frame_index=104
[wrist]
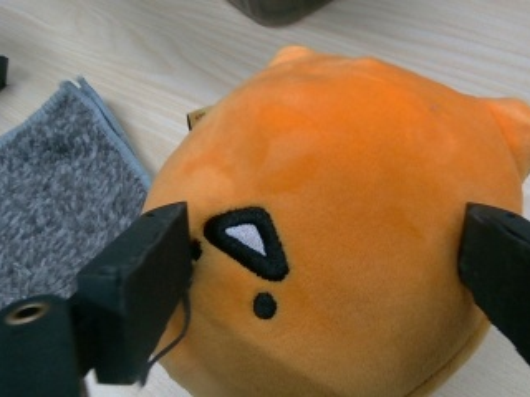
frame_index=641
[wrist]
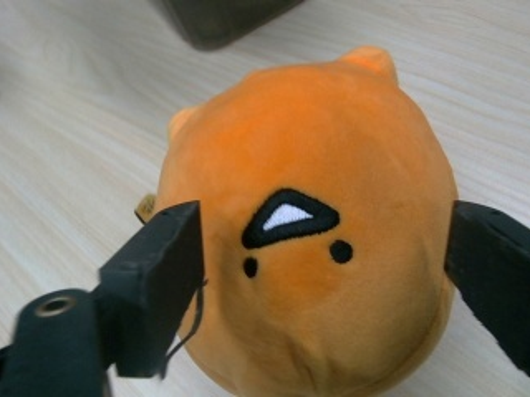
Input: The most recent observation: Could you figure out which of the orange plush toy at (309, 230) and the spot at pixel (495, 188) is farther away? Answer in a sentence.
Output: My answer is the spot at pixel (495, 188).
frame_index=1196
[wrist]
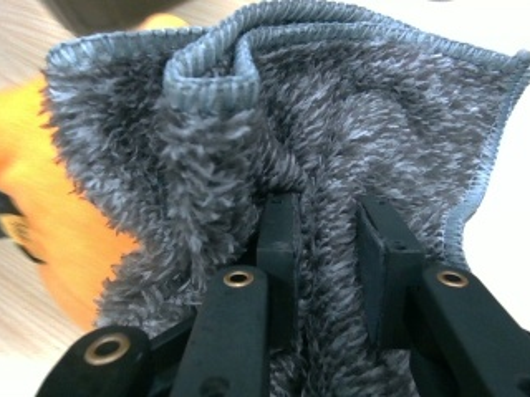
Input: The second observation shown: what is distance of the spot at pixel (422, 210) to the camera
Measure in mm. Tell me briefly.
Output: 94 mm, roughly.
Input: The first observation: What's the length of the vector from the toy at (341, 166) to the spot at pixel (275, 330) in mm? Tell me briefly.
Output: About 40 mm, straight-line.
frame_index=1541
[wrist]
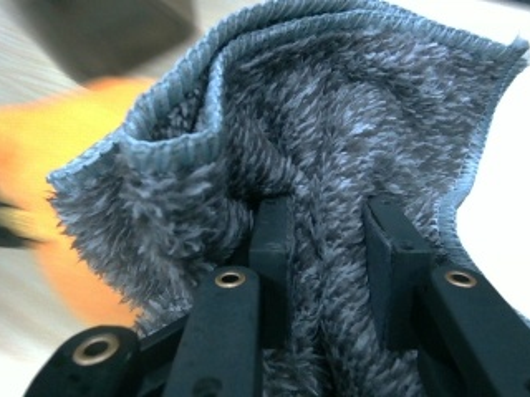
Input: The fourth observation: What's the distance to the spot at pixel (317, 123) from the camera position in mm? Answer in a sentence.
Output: That's 108 mm.
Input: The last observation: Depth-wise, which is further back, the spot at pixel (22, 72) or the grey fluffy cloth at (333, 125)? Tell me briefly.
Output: Farther: the spot at pixel (22, 72)
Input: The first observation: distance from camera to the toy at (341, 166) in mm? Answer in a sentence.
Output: I'd say 82 mm.
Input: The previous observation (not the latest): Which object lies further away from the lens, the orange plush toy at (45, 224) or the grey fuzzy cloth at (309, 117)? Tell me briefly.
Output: Looks like the orange plush toy.
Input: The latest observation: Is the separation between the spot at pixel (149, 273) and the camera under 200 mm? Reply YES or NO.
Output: YES
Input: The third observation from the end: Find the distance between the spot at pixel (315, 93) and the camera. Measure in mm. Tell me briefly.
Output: Approximately 106 mm.
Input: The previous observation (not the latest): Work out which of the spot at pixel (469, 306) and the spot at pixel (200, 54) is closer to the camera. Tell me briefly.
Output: Looks like the spot at pixel (469, 306).
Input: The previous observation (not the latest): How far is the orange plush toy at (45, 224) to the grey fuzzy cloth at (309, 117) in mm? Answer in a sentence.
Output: They're about 101 mm apart.
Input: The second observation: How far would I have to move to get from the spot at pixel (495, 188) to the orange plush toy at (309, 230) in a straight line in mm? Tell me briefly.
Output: Just about 160 mm.
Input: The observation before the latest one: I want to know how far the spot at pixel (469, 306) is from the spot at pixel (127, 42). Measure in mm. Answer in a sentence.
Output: I'd say 91 mm.
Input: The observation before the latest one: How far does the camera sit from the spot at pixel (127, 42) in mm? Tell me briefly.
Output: Close to 85 mm.
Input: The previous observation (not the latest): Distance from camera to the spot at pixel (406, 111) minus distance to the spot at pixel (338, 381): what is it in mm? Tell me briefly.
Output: Close to 41 mm.
